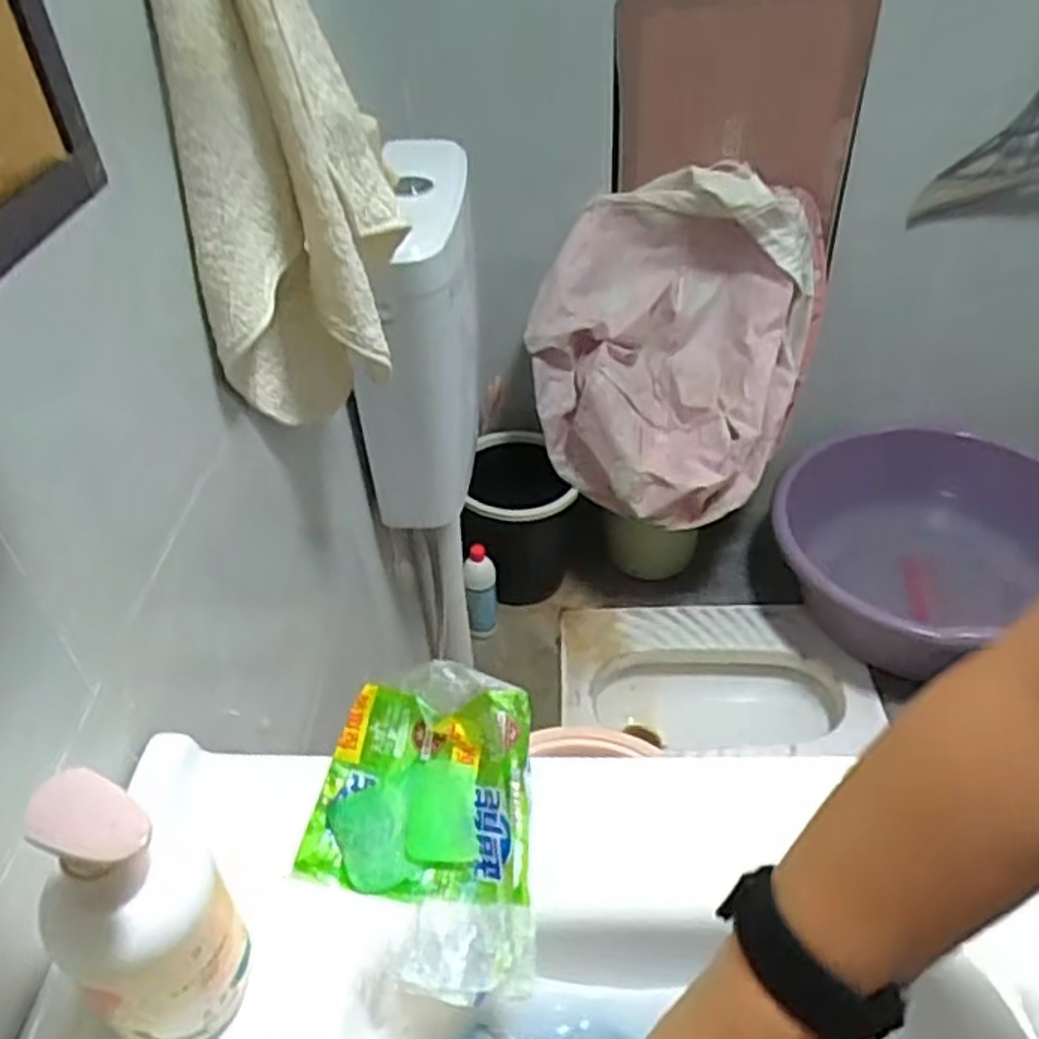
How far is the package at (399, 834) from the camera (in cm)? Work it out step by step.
Opposite edges: (447, 662), (449, 1005)
Actual span ~ 17.4 cm
Apparent span = sqrt((449 - 447)**2 + (1005 - 662)**2) = 343 px
Focal length ~ 850 px
Depth = focal length * actual span / apparent span = 850 * 17.4 / 343 = 43.1 cm
